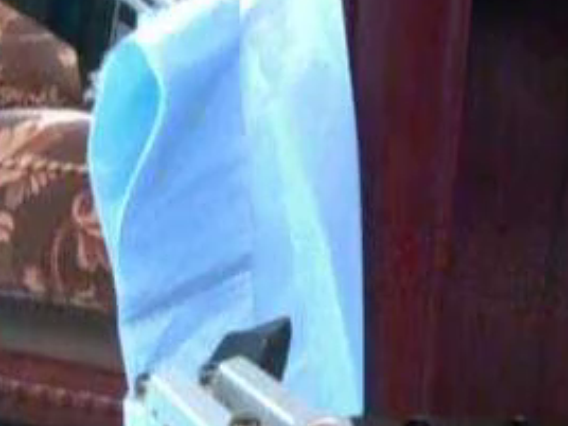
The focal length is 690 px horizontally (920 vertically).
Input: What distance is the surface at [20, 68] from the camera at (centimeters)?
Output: 132.7
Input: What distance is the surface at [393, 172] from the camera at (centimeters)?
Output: 36.6
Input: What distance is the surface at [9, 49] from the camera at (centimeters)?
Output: 132.0
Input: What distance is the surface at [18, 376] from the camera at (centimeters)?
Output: 128.5
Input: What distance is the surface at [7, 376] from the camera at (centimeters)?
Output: 128.9
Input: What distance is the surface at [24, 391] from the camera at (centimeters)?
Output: 128.5
